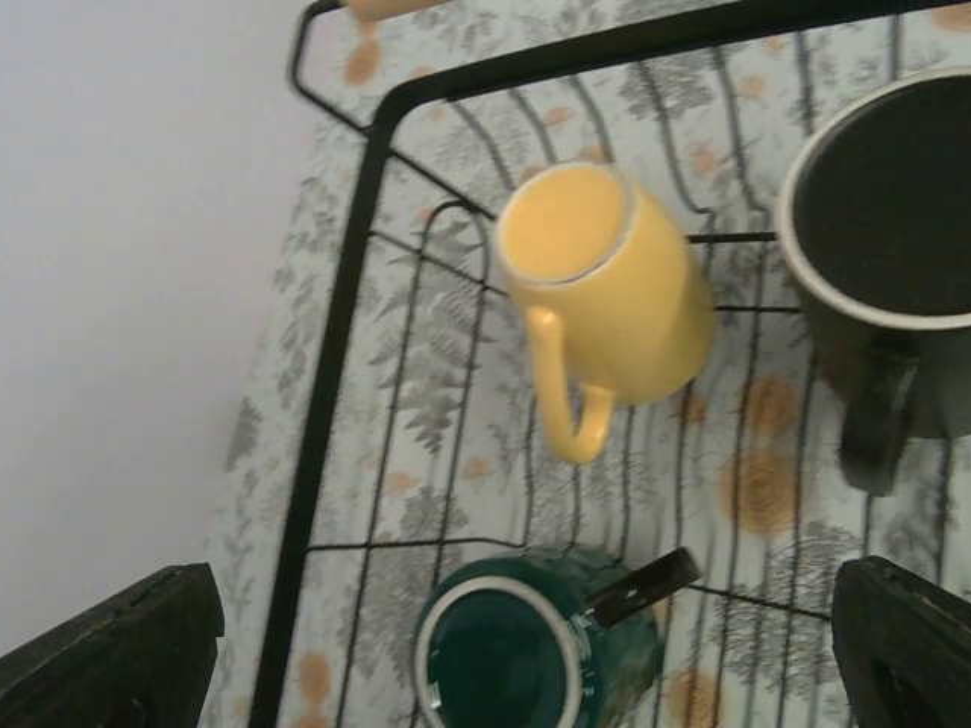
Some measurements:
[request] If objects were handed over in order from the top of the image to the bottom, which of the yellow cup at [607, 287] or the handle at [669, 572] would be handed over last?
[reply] the handle
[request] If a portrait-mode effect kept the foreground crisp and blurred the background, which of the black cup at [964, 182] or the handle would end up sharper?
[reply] the black cup
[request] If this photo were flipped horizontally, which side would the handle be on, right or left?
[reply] left
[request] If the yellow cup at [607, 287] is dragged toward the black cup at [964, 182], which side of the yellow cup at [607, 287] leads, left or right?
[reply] right
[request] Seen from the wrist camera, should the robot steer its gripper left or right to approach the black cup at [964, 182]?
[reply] right
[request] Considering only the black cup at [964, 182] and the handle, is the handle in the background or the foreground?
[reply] the background
